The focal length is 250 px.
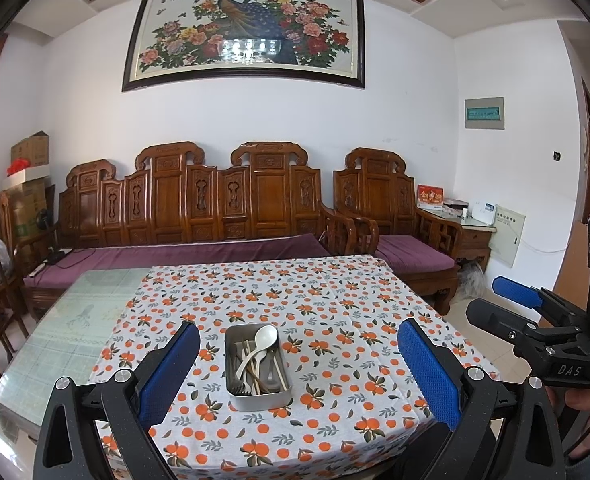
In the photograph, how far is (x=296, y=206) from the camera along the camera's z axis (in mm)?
1693

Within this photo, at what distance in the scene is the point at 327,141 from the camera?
5.609ft

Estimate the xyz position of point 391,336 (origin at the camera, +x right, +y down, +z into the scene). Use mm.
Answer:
(261, 259, 598)

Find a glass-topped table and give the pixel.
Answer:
[66,334]

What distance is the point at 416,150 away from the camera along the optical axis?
1.848 meters

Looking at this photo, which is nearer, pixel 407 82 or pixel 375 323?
pixel 375 323

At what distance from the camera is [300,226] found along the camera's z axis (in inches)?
67.33

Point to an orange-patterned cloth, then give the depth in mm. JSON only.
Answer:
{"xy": [340, 301], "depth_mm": 768}

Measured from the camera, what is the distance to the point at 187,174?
5.035 feet

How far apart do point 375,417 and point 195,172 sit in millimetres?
1650

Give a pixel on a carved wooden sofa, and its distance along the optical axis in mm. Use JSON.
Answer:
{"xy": [203, 220], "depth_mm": 1579}

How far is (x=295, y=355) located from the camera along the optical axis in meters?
0.537

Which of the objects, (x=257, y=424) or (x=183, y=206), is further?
(x=183, y=206)

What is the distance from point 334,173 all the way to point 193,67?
131.7 cm

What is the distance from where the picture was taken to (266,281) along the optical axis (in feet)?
2.872

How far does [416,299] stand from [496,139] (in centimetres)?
176.0

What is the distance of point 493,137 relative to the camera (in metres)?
1.442

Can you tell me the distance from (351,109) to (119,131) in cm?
175.7

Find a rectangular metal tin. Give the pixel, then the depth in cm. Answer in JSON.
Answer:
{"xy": [259, 398], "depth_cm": 37.2}

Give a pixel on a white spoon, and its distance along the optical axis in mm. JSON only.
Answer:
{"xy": [265, 338], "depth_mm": 546}

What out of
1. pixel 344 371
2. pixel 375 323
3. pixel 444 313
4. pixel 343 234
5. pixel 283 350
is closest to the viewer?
pixel 344 371

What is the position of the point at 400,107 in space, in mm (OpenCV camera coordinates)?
(864, -1114, 1708)
